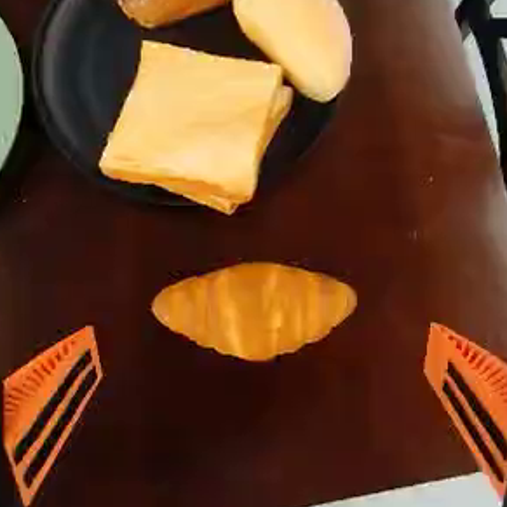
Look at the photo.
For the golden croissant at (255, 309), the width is 65mm.
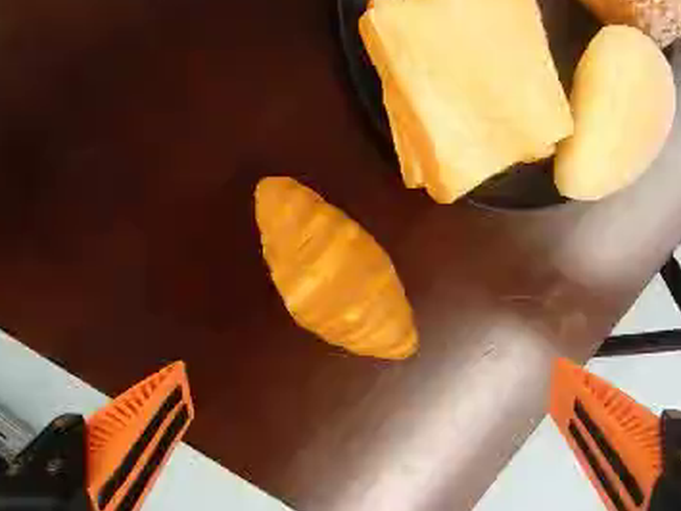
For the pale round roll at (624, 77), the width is 64mm.
